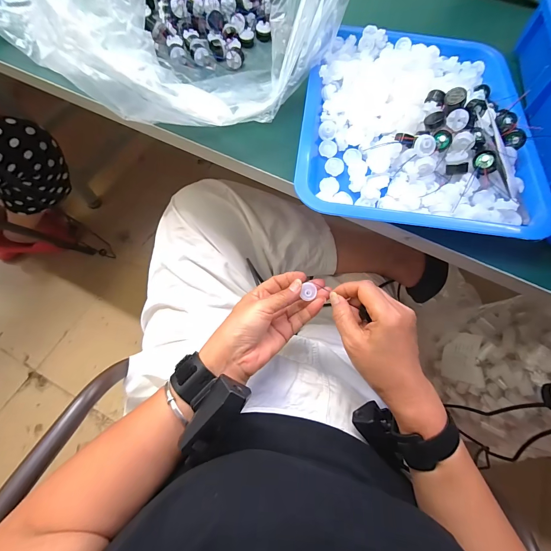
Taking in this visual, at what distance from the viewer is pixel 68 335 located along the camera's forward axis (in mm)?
1006

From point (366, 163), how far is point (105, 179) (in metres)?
1.258

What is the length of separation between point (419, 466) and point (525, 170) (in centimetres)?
32.6

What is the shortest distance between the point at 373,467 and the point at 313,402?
0.289 feet

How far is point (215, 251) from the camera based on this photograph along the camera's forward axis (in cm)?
43.9

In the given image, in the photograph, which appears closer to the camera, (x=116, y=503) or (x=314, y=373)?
(x=116, y=503)

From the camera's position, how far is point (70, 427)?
341 mm

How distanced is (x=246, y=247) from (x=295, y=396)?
24.5cm

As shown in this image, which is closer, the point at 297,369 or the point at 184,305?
the point at 297,369

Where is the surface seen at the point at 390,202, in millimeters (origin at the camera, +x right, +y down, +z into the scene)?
(119, -75, 298)

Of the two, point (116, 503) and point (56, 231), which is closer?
point (116, 503)

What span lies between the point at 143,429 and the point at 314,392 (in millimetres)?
187

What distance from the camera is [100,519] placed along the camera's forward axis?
0.795ft

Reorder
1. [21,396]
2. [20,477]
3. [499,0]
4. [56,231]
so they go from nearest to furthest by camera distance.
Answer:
[20,477], [499,0], [21,396], [56,231]

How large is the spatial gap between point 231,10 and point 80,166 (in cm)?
103.1

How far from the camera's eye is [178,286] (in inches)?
17.28

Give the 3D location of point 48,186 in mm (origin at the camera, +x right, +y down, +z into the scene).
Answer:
(-614, -242, 836)

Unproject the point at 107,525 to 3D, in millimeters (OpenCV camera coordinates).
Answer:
(-134, 201, 243)

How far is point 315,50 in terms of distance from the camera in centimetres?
35.0

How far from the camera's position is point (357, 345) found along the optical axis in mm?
278

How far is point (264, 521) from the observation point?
0.643ft

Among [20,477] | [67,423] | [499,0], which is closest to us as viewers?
[20,477]

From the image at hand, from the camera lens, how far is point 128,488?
0.839 feet
